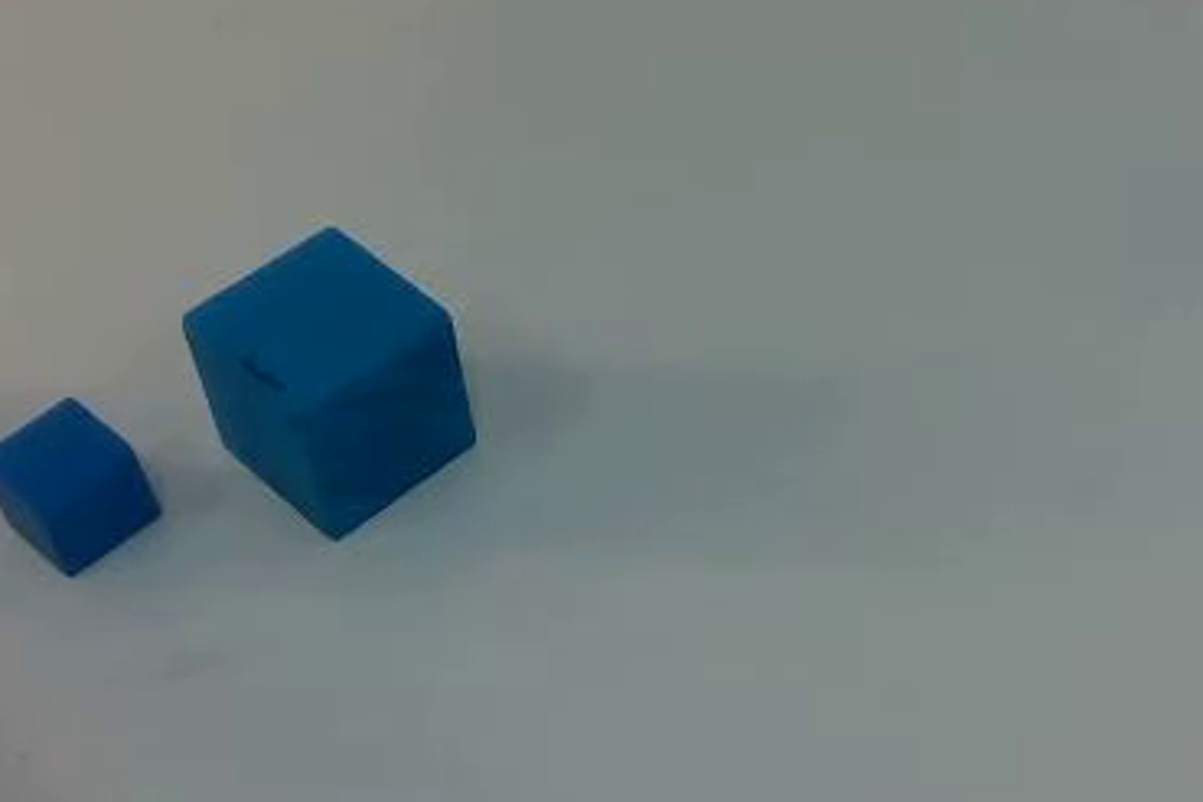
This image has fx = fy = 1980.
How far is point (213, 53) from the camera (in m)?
0.655
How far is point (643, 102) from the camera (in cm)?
62.7
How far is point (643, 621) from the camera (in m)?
0.490
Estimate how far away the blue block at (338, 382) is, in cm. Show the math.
Actual size: about 6.7 cm
Opposite edges: (262, 267), (408, 487)
Size in pixels = sqrt((408 - 262)^2 + (487 - 267)^2) = 264 px
Distance from the camera = focal length * actual size / size in pixels = 1980 * 6.7 / 264 = 50.2 cm
